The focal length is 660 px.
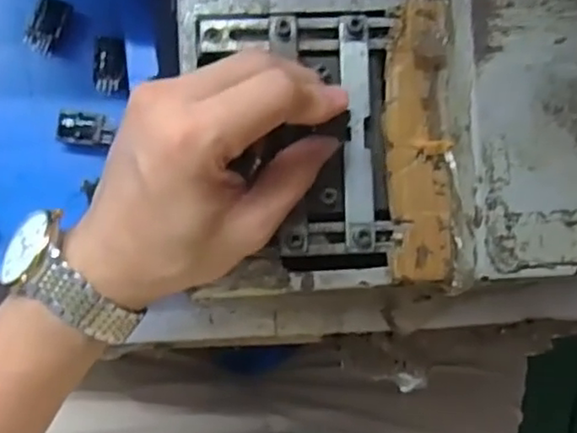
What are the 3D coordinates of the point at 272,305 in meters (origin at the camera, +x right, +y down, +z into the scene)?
(-0.010, 0.057, 0.417)

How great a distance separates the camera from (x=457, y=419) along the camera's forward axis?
1.663ft

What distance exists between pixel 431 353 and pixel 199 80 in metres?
0.245

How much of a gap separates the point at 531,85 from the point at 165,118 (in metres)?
0.184

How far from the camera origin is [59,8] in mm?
412

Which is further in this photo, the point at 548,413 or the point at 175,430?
the point at 548,413

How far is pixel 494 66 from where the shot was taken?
1.087 feet

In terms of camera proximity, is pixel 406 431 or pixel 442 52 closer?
pixel 442 52

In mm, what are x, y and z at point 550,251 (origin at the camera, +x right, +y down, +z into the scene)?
(130, 18, 327)

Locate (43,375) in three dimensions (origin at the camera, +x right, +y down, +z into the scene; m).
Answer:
(-0.110, 0.072, 0.295)

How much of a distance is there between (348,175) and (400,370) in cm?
15.1

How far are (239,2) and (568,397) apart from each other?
1.963 feet

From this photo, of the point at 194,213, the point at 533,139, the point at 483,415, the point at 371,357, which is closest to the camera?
the point at 194,213

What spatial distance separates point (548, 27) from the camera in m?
0.334

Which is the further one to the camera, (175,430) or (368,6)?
(175,430)

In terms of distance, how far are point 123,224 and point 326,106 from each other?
4.03 inches

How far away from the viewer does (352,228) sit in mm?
331

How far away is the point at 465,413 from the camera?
50.5 cm

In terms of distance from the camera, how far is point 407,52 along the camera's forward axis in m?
0.343

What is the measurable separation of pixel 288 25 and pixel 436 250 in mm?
136

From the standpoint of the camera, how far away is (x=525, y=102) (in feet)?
1.083

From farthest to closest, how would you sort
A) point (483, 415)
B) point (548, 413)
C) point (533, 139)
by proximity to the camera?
point (548, 413) > point (483, 415) > point (533, 139)

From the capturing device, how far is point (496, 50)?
33.2 centimetres
